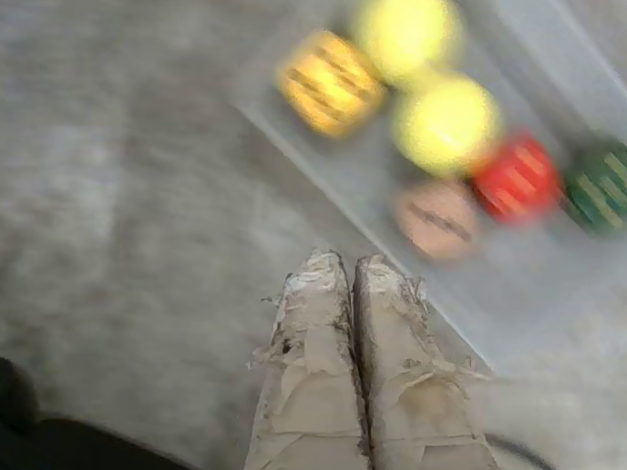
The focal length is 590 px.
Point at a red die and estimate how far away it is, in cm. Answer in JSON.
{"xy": [517, 182], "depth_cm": 38.8}
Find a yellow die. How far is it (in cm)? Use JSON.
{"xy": [330, 86], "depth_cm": 37.2}
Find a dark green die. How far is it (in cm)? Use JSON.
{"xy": [606, 179], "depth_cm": 38.5}
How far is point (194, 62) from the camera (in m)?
0.42
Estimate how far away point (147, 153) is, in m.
0.45
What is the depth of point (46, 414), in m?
0.53
